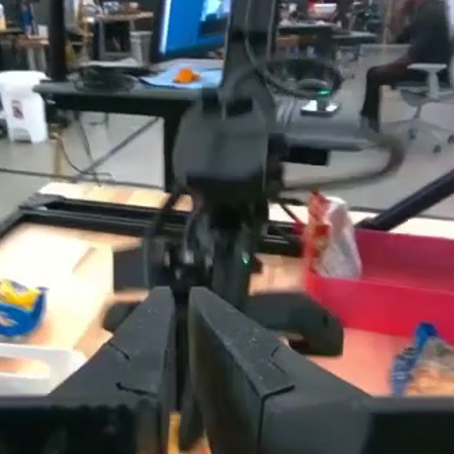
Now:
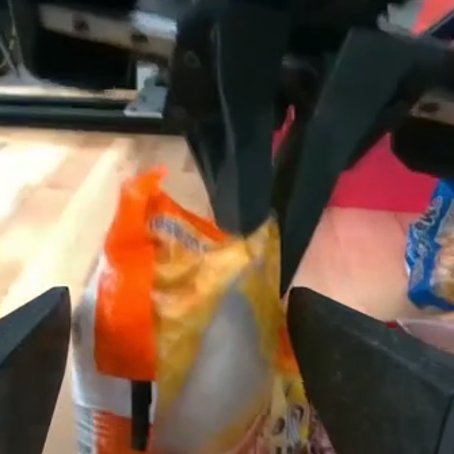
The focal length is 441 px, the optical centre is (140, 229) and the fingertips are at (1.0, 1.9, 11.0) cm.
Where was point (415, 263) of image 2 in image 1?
[394, 387]
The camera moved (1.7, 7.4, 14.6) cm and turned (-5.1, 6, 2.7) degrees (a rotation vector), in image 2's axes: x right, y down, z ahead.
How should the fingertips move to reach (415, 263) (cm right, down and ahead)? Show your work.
In image 1: (394, 387)
Lens distortion: small
Corrected for the turn = (394, 387) rotated by (5.1, -6, -2.7) degrees = (336, 327)
Parallax in x = 336 - 415 = -79 px
Pixels from centre = 336 - 140 = 196 px
Depth = (focal length · move right - pixels from centre · move ahead) / parallax = (441 · 1.7 - 196 · 14.6) / (-79) = (749.7 - 2861.6) / (-79) = -2111.9 / (-79) = 26.7 cm
Right of the camera ≈ 16.8 cm
Down from the camera ≈ 2.1 cm
Offset = (right, down, depth) - fingertips = (16.8, 2.1, 26.7) - (1.0, 1.9, 11.0) = (15.8, 0.2, 15.7) cm
Would closing now pinch that exact spot? no
